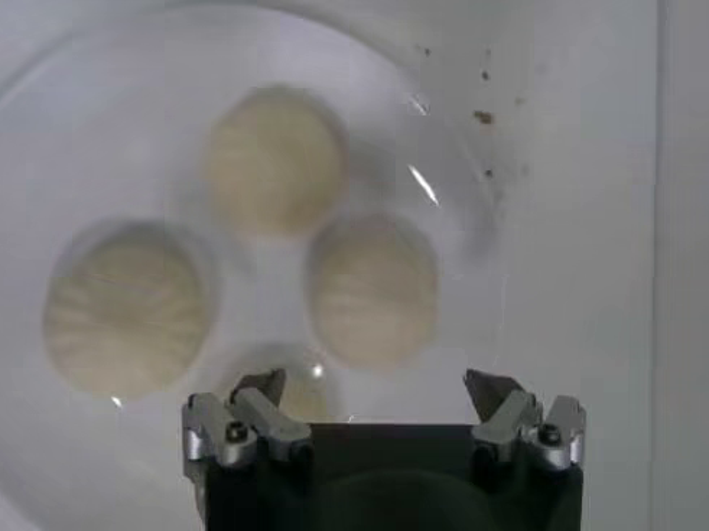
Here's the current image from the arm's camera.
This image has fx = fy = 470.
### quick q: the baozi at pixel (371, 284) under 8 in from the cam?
nope

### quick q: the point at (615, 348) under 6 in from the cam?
nope

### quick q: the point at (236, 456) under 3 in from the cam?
nope

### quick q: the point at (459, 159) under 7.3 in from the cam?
nope

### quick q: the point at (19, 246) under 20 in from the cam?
yep

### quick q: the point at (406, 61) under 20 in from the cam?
yep

